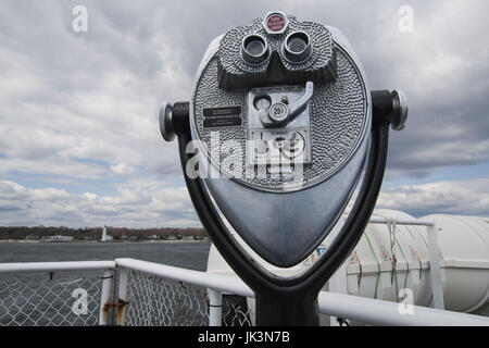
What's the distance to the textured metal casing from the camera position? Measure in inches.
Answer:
34.3in.
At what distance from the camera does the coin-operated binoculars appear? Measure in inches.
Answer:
34.7in.
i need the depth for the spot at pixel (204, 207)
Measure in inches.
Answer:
36.2in.
